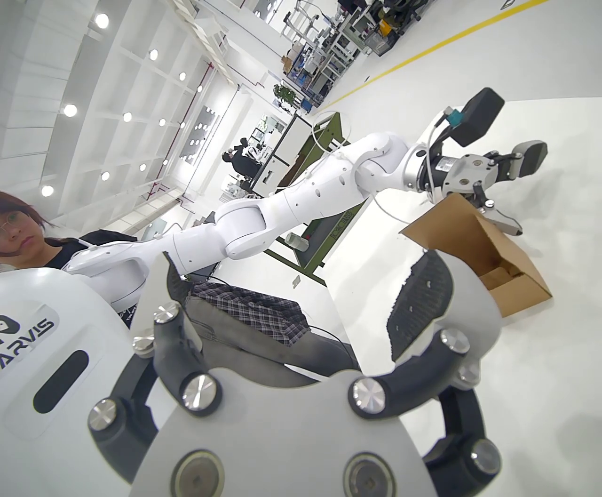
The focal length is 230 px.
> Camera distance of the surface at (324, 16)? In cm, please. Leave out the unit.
404.8
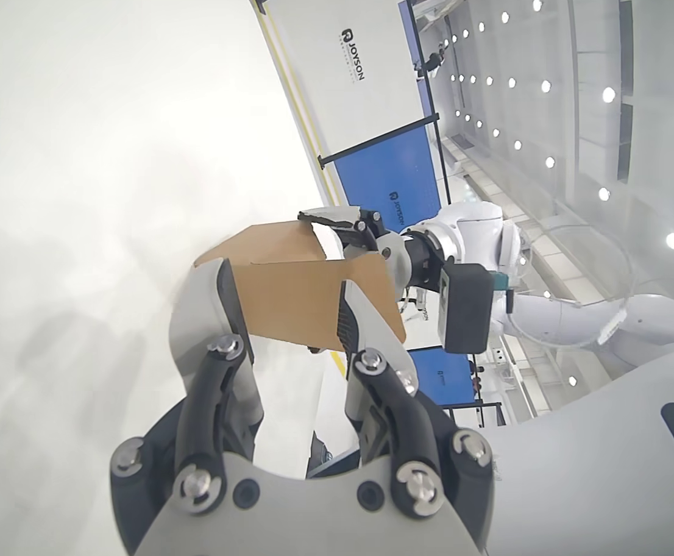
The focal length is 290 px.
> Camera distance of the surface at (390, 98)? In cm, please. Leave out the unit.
263.1
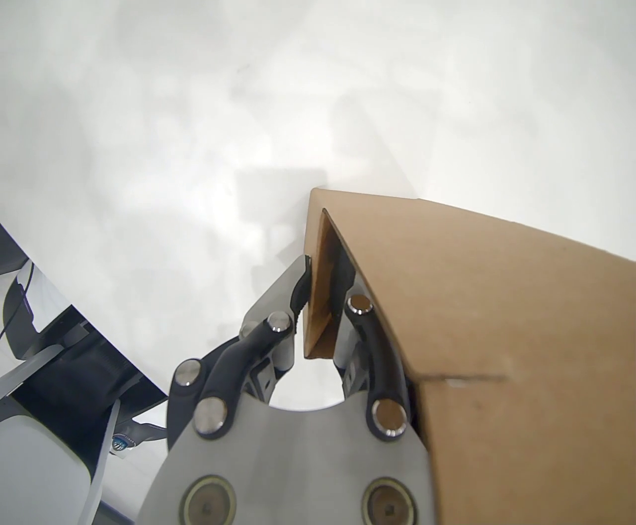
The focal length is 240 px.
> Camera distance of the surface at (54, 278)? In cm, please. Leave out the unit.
21.2
